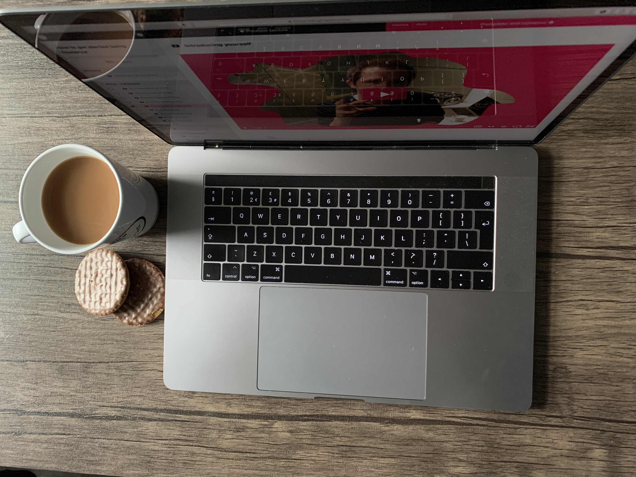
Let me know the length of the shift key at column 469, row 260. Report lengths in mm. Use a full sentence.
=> The longest measurement of the shift key at column 469, row 260 is around 43 mm.
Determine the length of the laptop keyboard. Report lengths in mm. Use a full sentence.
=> Measured along its longest side, the laptop keyboard is about 272 mm.
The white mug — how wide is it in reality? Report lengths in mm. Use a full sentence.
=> For the white mug, the width is 94 mm.
